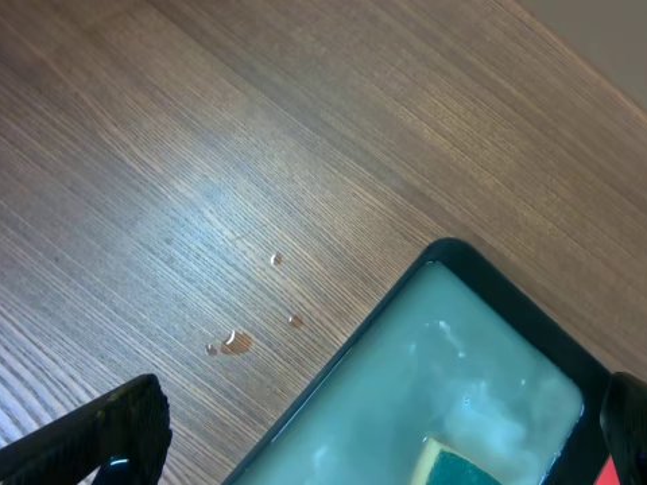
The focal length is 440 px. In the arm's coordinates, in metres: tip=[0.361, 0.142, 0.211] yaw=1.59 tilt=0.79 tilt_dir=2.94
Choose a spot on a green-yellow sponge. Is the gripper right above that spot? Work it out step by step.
Green-yellow sponge: pixel (441, 458)
Where the gripper would land: (315, 386)
Error right in the image ~ 0.080 m
Error up in the image ~ -0.044 m
Image right, in the arm's axes = (cos(yaw), sin(yaw)) = (cos(1.59), sin(1.59)) = (-0.019, 1.000)
Image up, in the arm's axes = (-sin(yaw), cos(yaw)) = (-1.000, -0.019)
Move = error right * image right + error up * image up = 0.080 * (-0.019, 1.000) + (-0.044) * (-1.000, -0.019) = (0.042, 0.081) m
New position = tip + move = (0.361, 0.142) + (0.042, 0.081) = (0.403, 0.223) m
Distance to move = sqrt(0.042**2 + 0.081**2) = 0.091 m
Lined up (within 0.02 m)? 0.091 >= 0.02, so no
